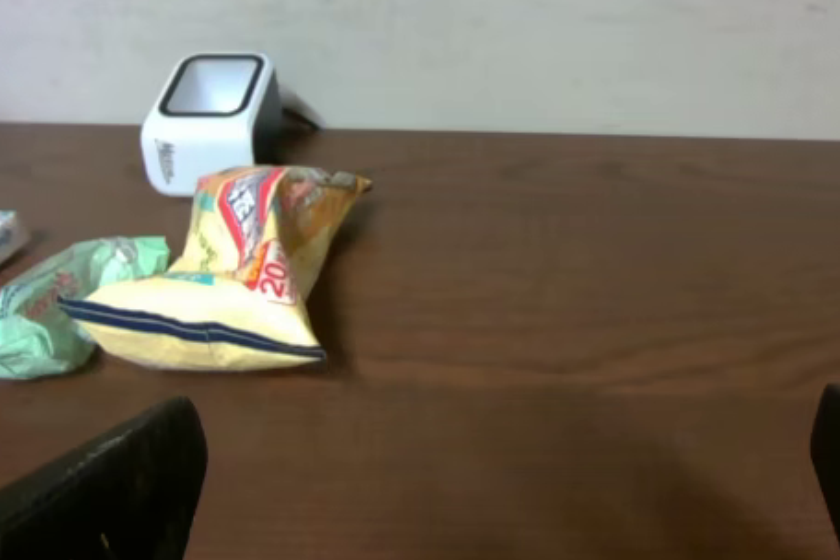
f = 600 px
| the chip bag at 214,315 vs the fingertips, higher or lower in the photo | Higher. |
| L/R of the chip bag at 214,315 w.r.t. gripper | Left. |
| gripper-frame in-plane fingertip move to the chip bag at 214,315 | 5.4 inches to the left; 3.4 inches down. |
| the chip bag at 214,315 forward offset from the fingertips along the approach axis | 6.8 inches. |
